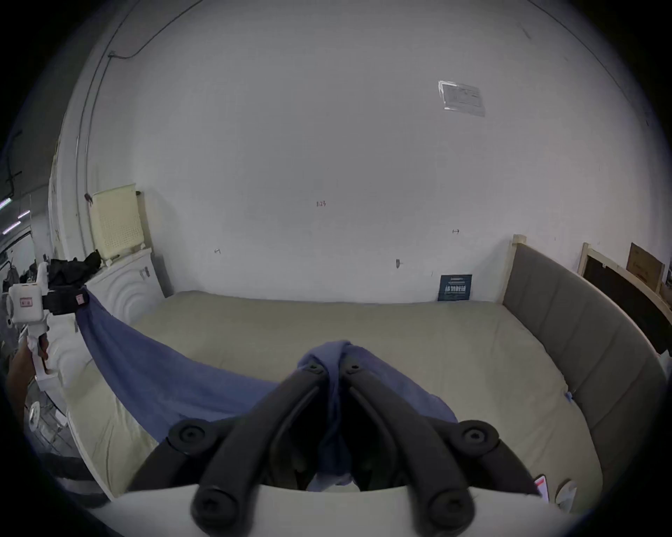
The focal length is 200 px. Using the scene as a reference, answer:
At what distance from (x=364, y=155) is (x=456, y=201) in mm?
445

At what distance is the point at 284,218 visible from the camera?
87.9 centimetres

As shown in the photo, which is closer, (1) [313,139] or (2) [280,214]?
(1) [313,139]

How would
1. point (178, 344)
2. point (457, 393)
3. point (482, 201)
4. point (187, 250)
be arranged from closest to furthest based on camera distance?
point (457, 393), point (178, 344), point (482, 201), point (187, 250)

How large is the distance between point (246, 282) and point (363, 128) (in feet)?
3.160

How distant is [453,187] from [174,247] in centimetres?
164.6

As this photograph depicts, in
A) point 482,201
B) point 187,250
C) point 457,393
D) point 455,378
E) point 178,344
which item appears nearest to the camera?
point 457,393

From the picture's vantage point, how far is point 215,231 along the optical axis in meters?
0.959

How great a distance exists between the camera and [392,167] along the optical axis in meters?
0.735

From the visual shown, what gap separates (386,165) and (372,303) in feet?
2.088

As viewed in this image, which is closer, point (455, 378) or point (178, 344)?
point (455, 378)

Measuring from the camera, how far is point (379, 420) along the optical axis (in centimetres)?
5.3

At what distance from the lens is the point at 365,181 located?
2.535ft

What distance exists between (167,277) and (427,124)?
74.89 inches

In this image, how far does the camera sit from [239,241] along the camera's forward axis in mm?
957

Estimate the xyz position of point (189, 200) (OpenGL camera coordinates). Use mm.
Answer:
(-849, 400, -909)

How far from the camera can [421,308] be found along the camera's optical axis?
2.779 feet

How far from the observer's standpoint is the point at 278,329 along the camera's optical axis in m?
0.772

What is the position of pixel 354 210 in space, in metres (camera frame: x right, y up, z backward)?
(0.077, 0.248, -0.826)

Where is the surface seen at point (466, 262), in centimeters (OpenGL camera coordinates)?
(62.6, 3.2, -82.8)

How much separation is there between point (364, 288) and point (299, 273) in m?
0.325

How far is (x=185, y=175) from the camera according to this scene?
0.853m

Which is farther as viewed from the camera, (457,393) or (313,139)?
(313,139)
